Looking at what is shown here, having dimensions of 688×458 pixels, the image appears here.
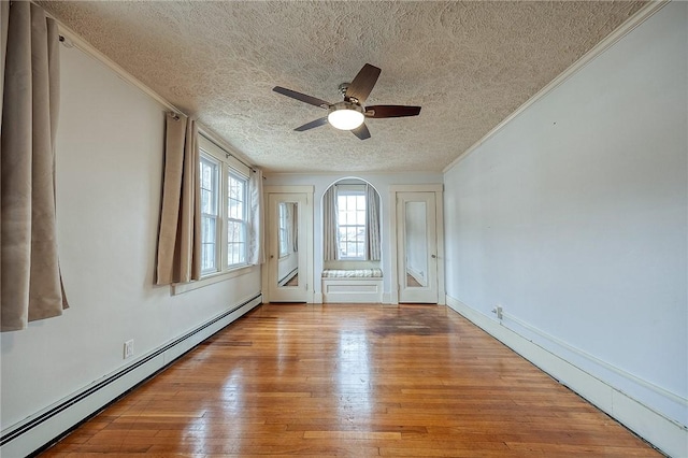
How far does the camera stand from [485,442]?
158 cm

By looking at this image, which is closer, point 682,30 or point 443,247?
point 682,30

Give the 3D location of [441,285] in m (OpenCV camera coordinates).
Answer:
(1.74, 1.01, 4.91)

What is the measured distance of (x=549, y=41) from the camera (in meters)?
1.75

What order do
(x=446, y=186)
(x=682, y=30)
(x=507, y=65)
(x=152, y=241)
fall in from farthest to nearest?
(x=446, y=186)
(x=152, y=241)
(x=507, y=65)
(x=682, y=30)

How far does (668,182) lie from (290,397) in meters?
2.65

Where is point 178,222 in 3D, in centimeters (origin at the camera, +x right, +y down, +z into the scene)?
(-154, -7, 257)

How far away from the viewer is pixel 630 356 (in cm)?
166

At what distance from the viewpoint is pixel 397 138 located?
3.34 meters

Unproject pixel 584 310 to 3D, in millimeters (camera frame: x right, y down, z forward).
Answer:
(1739, 587, 1992)

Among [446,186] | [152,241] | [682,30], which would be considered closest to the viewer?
[682,30]

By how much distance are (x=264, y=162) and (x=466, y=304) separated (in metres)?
3.78

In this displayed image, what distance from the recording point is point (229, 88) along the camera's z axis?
7.43 ft

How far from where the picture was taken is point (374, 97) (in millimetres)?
2408

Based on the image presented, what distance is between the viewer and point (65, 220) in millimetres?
1638

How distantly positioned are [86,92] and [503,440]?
11.0 ft

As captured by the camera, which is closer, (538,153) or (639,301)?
(639,301)

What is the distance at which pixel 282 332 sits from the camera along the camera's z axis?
345 cm

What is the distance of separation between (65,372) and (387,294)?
162 inches

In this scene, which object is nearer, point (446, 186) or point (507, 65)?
point (507, 65)

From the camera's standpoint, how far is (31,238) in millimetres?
1390

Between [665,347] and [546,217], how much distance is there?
1.15 meters

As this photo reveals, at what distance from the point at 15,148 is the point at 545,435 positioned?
3.19 m
